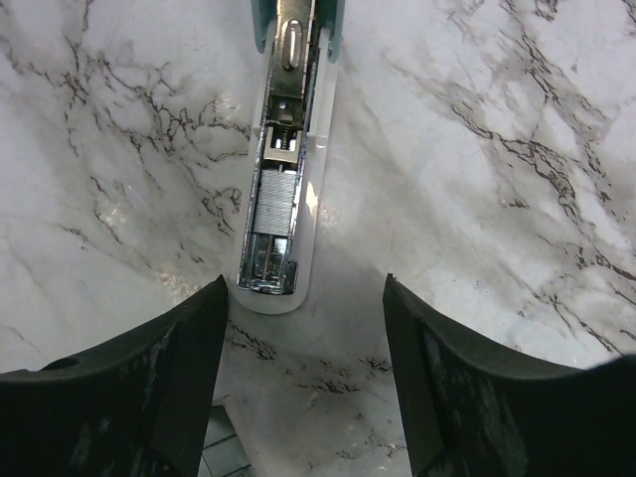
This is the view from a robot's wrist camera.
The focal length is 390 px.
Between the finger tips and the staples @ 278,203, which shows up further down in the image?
the finger tips
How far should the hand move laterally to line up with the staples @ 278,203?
left: 0.3in
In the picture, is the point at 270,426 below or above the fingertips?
below
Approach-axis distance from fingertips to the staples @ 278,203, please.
0.6in
